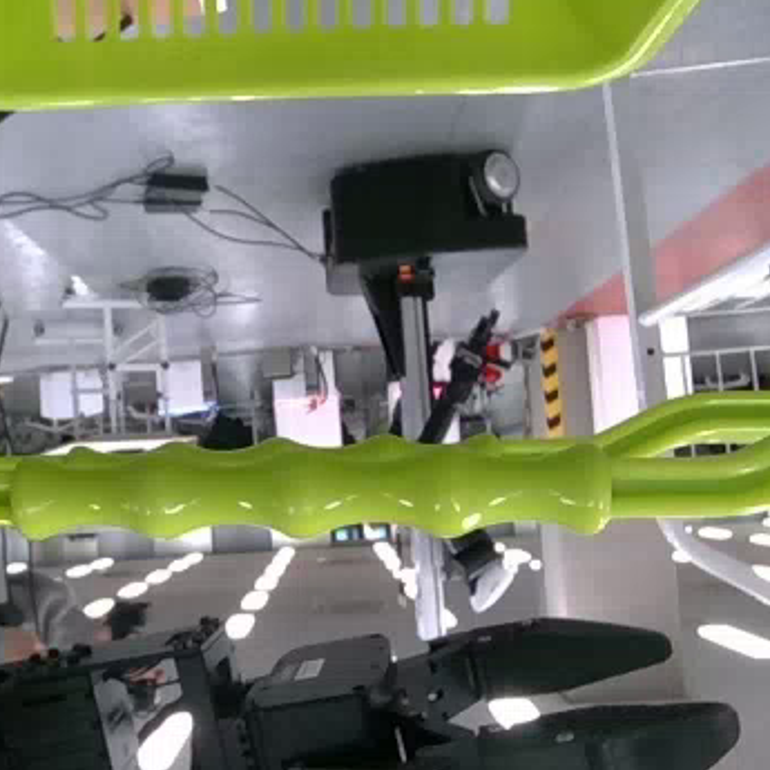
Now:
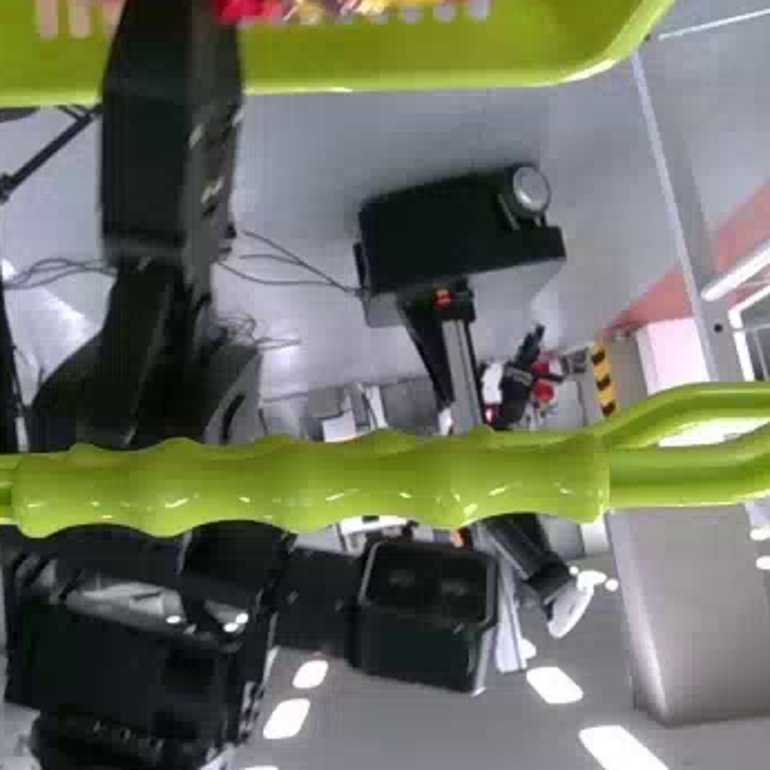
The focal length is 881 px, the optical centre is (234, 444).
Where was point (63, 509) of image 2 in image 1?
moved
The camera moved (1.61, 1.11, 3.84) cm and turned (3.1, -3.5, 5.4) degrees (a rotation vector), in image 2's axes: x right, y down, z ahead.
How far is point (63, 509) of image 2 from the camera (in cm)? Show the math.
Same point in image 1: it moved, so can't triangulate
Estimated depth ≈ 15.0 cm
